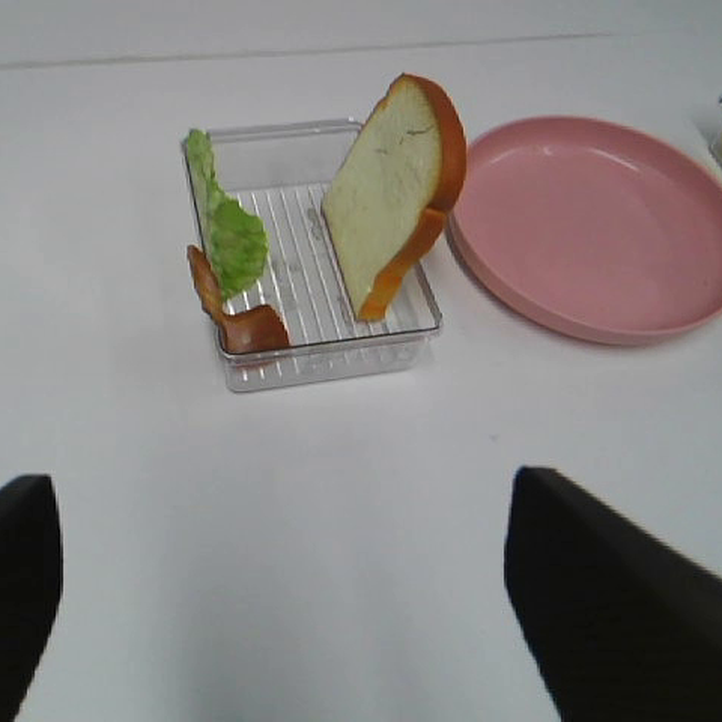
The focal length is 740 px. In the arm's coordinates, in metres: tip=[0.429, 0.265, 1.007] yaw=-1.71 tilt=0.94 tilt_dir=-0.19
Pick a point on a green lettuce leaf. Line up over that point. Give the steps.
Green lettuce leaf: at (235, 236)
Where the gripper would land: (223, 712)
Offset right in the picture ≈ -0.005 m
Offset up in the picture ≈ 0.293 m
Picture right, in the arm's axes = (cos(yaw), sin(yaw)) = (cos(-1.71), sin(-1.71)) = (-0.139, -0.990)
Picture up, in the arm's axes = (-sin(yaw), cos(yaw)) = (0.990, -0.139)
Move = offset right · picture right + offset up · picture up = -0.005 · (-0.139, -0.990) + 0.293 · (0.990, -0.139) = (0.291, -0.036) m
New position = tip + move = (0.429, 0.265) + (0.291, -0.036) = (0.720, 0.229) m
Length of the move = √(0.291² + (-0.036)²) = 0.293 m
Lined up already (within 0.02 m)? 0.293 ≥ 0.02, so no
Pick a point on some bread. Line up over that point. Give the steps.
Bread: at (396, 187)
Where the gripper would land: (223, 712)
Offset right in the picture ≈ 0.088 m
Offset up in the picture ≈ 0.271 m
Picture right, in the arm's axes = (cos(yaw), sin(yaw)) = (cos(-1.71), sin(-1.71)) = (-0.139, -0.990)
Picture up, in the arm's axes = (-sin(yaw), cos(yaw)) = (0.990, -0.139)
Move = offset right · picture right + offset up · picture up = 0.088 · (-0.139, -0.990) + 0.271 · (0.990, -0.139) = (0.256, -0.125) m
New position = tip + move = (0.429, 0.265) + (0.256, -0.125) = (0.685, 0.140) m
Length of the move = √(0.256² + (-0.125)²) = 0.285 m
Lined up already (within 0.02 m)? 0.285 ≥ 0.02, so no
